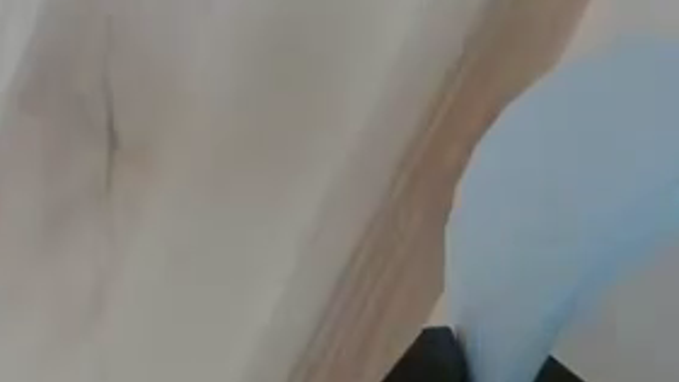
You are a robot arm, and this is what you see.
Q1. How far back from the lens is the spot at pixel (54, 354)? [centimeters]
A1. Approximately 23.3 cm

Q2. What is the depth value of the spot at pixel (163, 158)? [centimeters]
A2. Approximately 22.6 cm

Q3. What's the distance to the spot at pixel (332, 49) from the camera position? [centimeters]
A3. Approximately 22.4 cm

